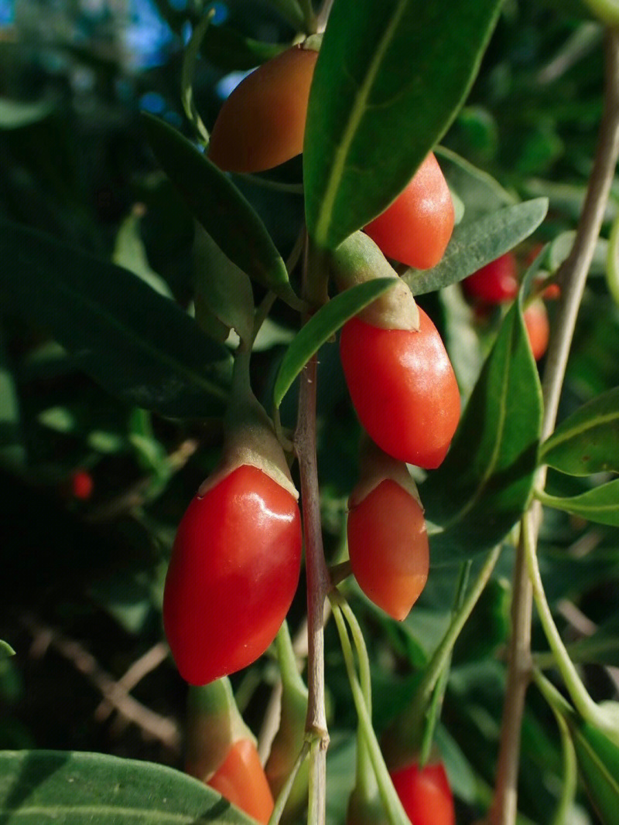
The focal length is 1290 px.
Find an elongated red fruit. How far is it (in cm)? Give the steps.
Position in the image: (231, 575)
Endpoints: (198, 684), (261, 471)
Span in pixels = sqrt((261 - 198)^2 + (684 - 471)^2) = 222 px
True span ≈ 1.6 cm
Distance from the camera = focal length * true span / span in pixels = 1290 * 1.6 / 222 = 9.3 cm
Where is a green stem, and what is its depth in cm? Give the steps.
Position in the image: (447, 647)
Endpoints: (405, 736), (498, 544)
Span in pixels = sqrt((498 - 405)^2 + (736 - 544)^2) = 213 px
True span ≈ 1.9 cm
Distance from the camera = focal length * true span / span in pixels = 1290 * 1.9 / 213 = 11.5 cm
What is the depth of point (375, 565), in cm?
9.4
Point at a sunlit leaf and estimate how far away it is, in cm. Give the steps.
Position in the image: (490, 452)
Endpoints: (455, 561), (519, 301)
Span in pixels = sqrt((519 - 455)^2 + (561 - 301)^2) = 268 px
True span ≈ 2.2 cm
Distance from the camera = focal length * true span / span in pixels = 1290 * 2.2 / 268 = 10.6 cm
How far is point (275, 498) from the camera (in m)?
0.093
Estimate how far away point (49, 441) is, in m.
0.156
